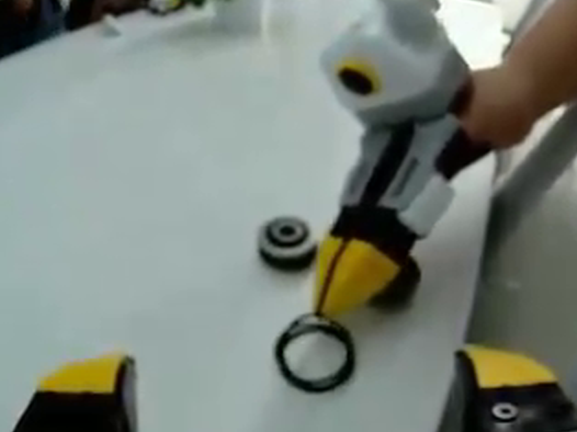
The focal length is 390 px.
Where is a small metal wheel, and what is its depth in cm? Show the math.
Location: (285, 236)
Endpoints: (286, 217), (286, 271)
Size in pixels = 271 - 217 = 54 px
True size ≈ 3.9 cm
Distance from the camera = focal length * true size / size in pixels = 390 * 3.9 / 54 = 28.2 cm
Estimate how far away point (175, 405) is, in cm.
18.5
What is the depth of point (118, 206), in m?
0.331
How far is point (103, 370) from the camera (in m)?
0.091
